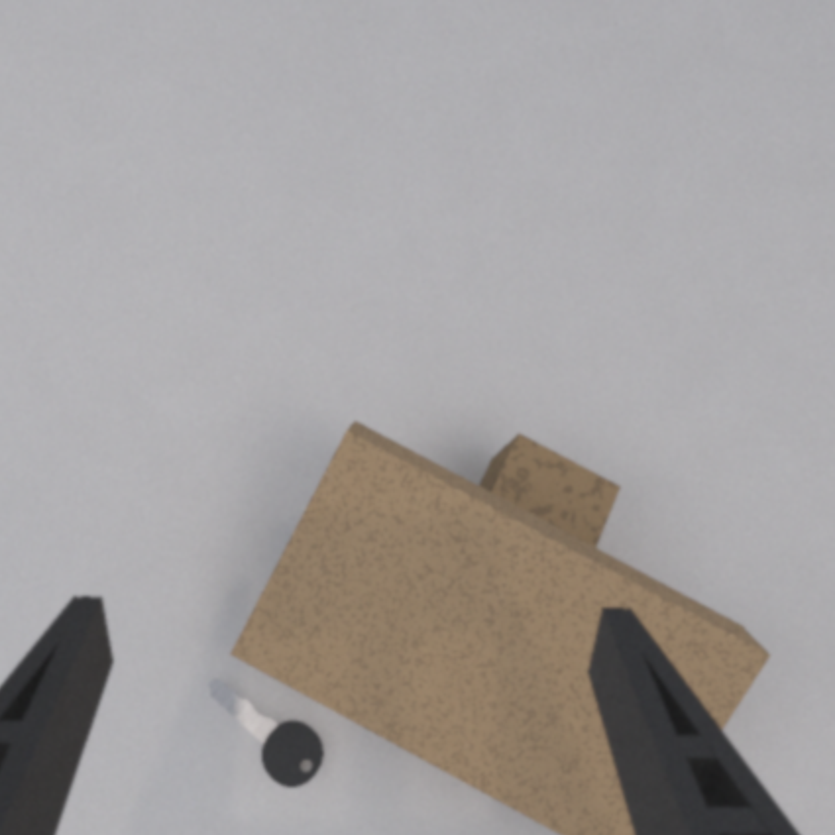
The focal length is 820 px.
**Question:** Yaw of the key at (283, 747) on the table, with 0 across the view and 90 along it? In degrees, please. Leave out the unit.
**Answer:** 29

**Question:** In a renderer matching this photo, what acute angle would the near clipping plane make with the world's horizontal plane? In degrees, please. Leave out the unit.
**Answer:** 21

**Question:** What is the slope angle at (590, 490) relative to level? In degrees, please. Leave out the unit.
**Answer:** 0

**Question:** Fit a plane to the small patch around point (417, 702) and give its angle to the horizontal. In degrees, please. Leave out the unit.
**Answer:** 28

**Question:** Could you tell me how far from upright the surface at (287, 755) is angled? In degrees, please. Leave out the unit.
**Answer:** 90

